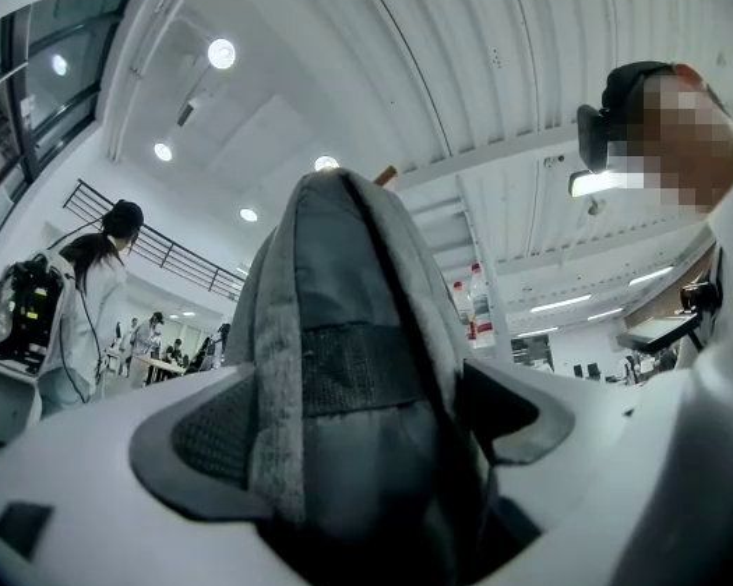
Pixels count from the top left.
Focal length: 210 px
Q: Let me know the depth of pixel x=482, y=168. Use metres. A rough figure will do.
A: About 1.28 metres.
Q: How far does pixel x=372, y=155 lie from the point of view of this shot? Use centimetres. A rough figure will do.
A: About 137 centimetres.
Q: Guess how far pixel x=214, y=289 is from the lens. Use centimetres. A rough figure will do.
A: About 530 centimetres.
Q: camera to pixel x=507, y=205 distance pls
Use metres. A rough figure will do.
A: About 1.72 metres.
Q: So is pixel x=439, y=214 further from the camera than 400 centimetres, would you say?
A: No.
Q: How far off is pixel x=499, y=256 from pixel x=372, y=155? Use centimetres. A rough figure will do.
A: About 215 centimetres.
